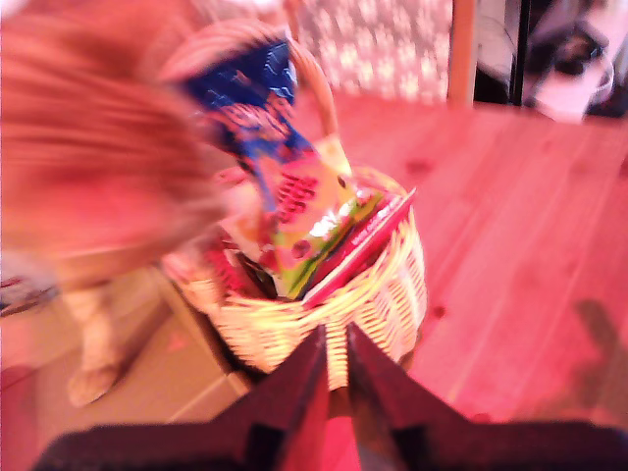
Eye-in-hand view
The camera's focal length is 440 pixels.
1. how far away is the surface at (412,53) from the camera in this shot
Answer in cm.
The surface at (412,53) sits about 65.1 centimetres away.
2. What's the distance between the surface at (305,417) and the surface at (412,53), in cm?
It comes to 65.3 centimetres.
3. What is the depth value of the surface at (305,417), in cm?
Estimated at 9.3 centimetres.
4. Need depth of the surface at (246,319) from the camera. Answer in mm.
About 299 millimetres from the camera.
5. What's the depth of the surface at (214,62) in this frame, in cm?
The camera is 26.7 centimetres from the surface at (214,62).
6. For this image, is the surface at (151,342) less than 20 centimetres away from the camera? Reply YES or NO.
NO
